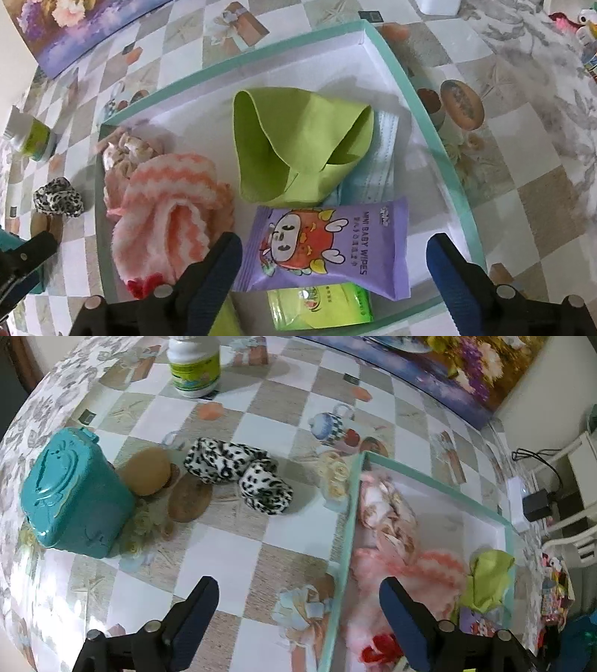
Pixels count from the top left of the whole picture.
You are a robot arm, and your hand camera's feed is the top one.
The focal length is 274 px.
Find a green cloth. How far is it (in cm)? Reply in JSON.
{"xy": [296, 140], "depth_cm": 16.7}
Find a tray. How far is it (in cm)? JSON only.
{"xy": [433, 135], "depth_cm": 18.4}
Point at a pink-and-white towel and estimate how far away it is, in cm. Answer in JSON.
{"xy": [167, 203], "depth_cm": 15.6}
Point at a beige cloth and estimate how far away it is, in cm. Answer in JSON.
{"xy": [123, 151], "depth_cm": 20.3}
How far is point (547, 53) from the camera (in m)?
0.243
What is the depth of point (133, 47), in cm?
29.4
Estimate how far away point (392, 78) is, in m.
0.218
